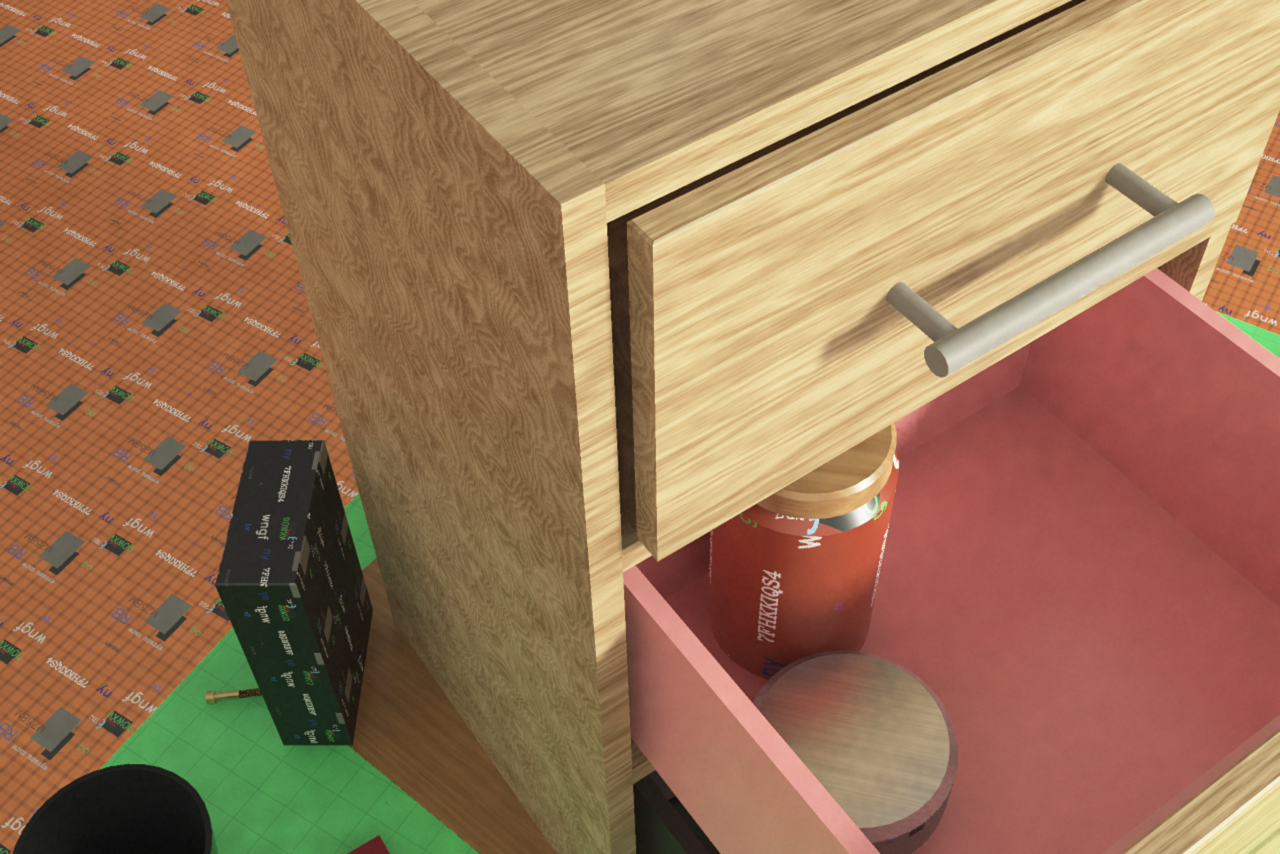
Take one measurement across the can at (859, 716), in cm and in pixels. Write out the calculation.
True span: about 8.3 cm
Opposite edges: (808, 656), (942, 815)
Apparent span = sqrt((942 - 808)^2 + (815 - 656)^2) = 208 px
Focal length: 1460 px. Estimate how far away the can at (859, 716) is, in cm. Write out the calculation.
Distance = focal length * true span / apparent span = 1460 * 8.3 / 208 = 58.3 cm
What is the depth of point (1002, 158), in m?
0.45
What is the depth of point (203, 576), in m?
1.78
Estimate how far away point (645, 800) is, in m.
0.65
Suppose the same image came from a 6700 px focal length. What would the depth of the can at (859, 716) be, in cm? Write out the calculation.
Distance = focal length * true span / apparent span = 6700 * 8.3 / 208 = 267.4 cm
